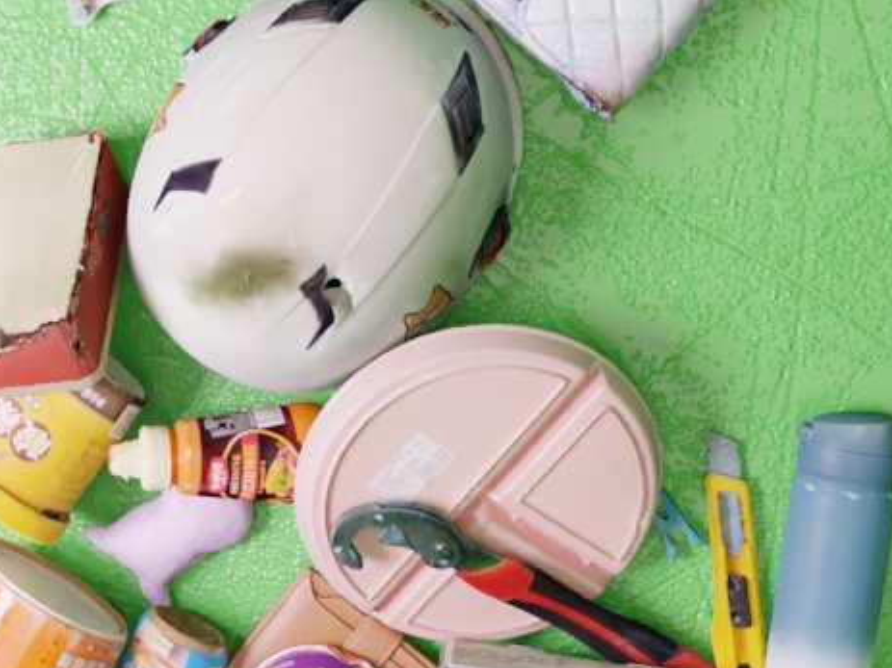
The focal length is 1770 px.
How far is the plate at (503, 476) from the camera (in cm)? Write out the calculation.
Edges: (294, 485), (660, 485)
True size ~ 22.6 cm
Size in pixels = 660 - 294 = 366 px
Distance = focal length * true size / size in pixels = 1770 * 22.6 / 366 = 109.3 cm
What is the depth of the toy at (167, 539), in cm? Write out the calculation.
Edges: (144, 596), (249, 501)
True size ~ 9.4 cm
Size in pixels = sqrt((249 - 144)**2 + (596 - 501)**2) = 142 px
Distance = focal length * true size / size in pixels = 1770 * 9.4 / 142 = 117.2 cm
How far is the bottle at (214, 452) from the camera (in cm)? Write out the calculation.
Edges: (110, 452), (299, 452)
True size ~ 12.0 cm
Size in pixels = 299 - 110 = 189 px
Distance = focal length * true size / size in pixels = 1770 * 12.0 / 189 = 112.4 cm
